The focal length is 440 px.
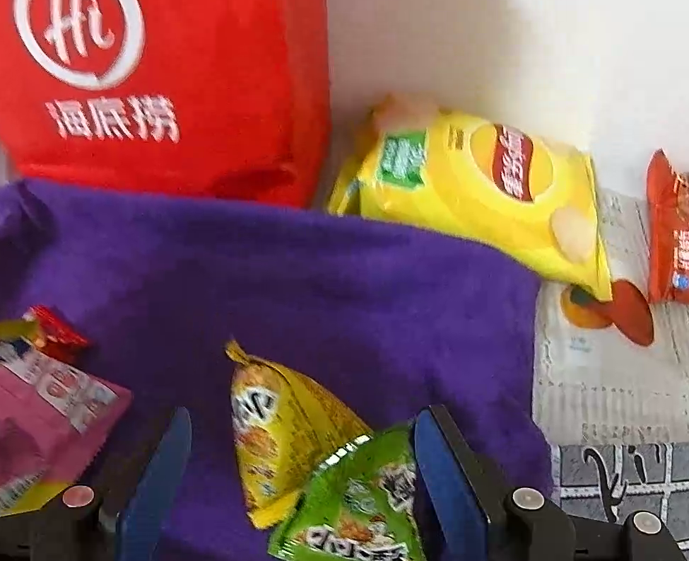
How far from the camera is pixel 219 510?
18.0cm

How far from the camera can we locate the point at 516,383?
194 mm

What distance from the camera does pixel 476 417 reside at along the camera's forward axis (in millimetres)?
187

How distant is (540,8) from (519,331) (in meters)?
0.204

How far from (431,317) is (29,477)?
217 mm

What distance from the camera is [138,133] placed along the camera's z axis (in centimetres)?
21.9

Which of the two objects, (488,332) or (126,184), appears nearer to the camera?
(488,332)

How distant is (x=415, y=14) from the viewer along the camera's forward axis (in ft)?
0.800

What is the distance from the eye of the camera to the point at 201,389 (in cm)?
21.4

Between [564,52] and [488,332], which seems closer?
[488,332]

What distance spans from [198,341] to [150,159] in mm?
112

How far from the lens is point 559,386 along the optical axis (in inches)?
8.94

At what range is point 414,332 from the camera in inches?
9.24

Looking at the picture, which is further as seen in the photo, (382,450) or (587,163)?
(587,163)

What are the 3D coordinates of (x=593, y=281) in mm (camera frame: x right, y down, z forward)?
(160, -1, 248)

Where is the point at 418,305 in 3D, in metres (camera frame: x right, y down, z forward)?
(0.041, 0.013, 0.238)

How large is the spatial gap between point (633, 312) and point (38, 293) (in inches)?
16.25
